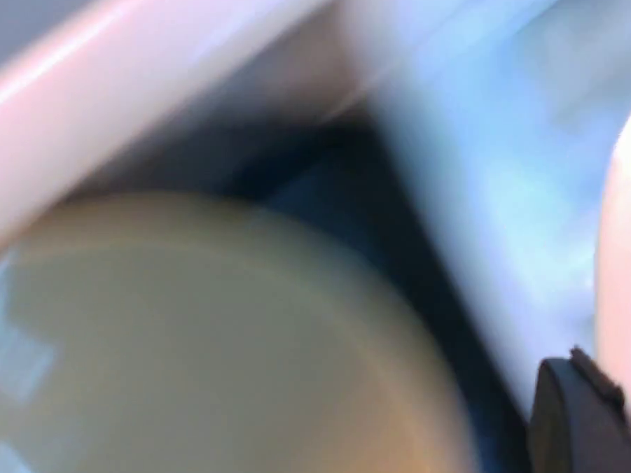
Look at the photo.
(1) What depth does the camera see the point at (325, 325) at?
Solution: Around 8.9 inches.
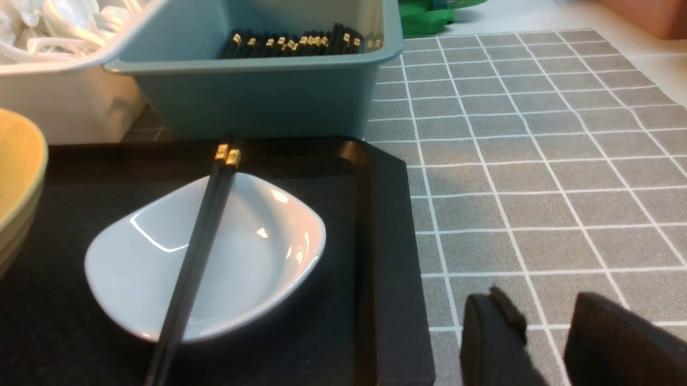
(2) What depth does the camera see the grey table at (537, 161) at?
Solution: Around 16.5 inches.
